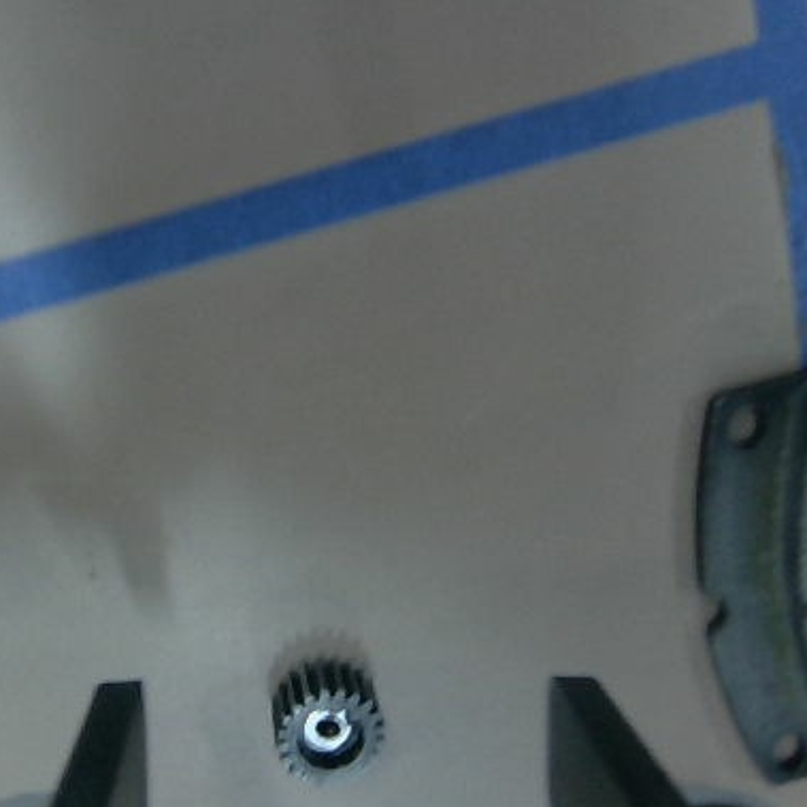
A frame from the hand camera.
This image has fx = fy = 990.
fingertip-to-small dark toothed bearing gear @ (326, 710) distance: 5.3 cm
